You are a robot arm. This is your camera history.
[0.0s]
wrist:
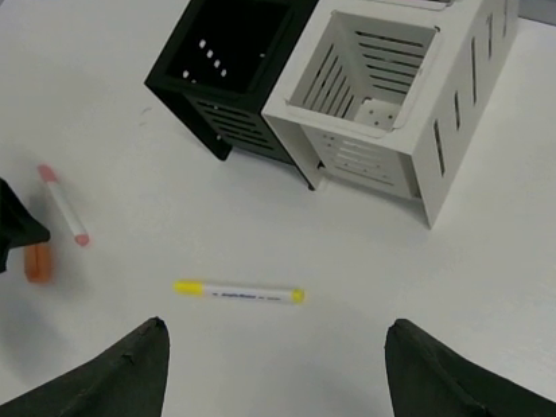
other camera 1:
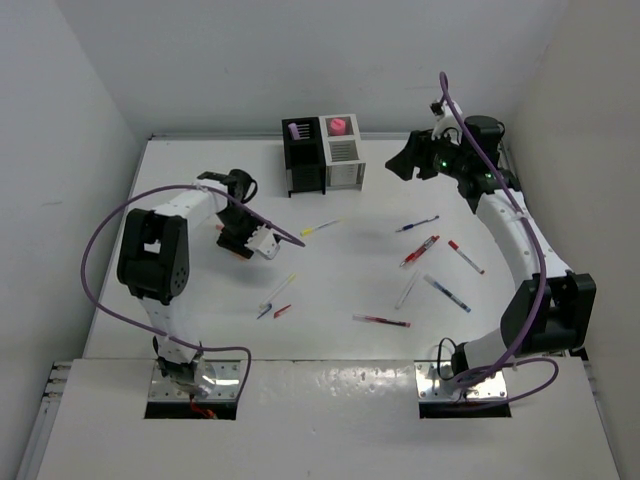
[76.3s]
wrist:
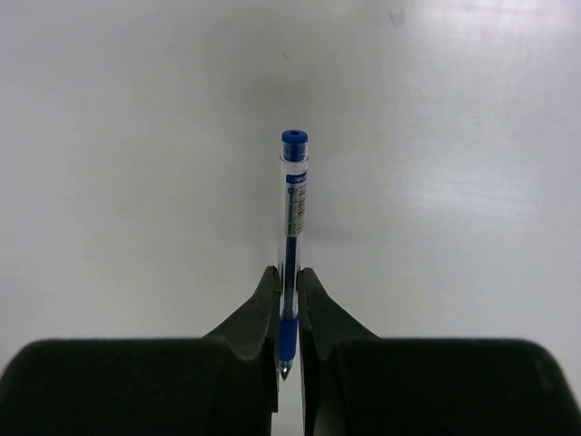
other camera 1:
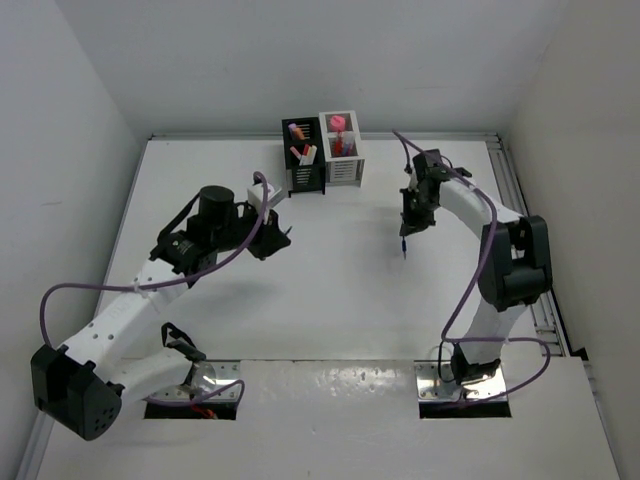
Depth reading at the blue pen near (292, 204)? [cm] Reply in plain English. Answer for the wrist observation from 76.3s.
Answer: From where the picture was taken, the blue pen near (292, 204) is about 12.6 cm away.
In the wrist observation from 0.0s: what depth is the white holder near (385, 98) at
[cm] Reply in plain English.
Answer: The photo places the white holder near (385, 98) at a depth of 44.9 cm.
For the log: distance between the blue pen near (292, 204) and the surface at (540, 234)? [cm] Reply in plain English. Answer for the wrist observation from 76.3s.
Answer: Taking depth into account, the blue pen near (292, 204) and the surface at (540, 234) are 14.9 cm apart.
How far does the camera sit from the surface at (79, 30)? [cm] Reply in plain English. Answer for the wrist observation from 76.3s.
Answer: The depth of the surface at (79, 30) is 17.6 cm.
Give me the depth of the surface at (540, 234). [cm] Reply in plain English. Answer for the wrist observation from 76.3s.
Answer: Seen from the camera, the surface at (540, 234) lies at a depth of 19.1 cm.
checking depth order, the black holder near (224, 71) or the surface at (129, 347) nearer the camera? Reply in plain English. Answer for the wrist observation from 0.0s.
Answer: Of the black holder near (224, 71) and the surface at (129, 347), nearest the camera position is the surface at (129, 347).
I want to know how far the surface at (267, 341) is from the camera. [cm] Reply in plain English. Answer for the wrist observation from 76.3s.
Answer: The distance between the camera and the surface at (267, 341) comes out to 7.4 cm.
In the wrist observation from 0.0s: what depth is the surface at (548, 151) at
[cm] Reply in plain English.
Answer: Relative to the camera, the surface at (548, 151) sits at a depth of 41.0 cm.
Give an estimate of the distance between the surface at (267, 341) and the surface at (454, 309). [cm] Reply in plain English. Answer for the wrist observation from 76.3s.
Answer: A straight line from the surface at (267, 341) to the surface at (454, 309) would be 19.1 cm long.
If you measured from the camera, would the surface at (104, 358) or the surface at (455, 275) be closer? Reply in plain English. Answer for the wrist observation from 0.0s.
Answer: Of the surface at (455, 275) and the surface at (104, 358), the one nearer the lens is the surface at (104, 358).
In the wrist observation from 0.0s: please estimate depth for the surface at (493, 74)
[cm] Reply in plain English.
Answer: The surface at (493, 74) is at a depth of 42.9 cm.
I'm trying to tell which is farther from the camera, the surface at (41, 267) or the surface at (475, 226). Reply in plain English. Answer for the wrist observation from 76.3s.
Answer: Of the pair the surface at (41, 267) and the surface at (475, 226), the one farther out is the surface at (41, 267).
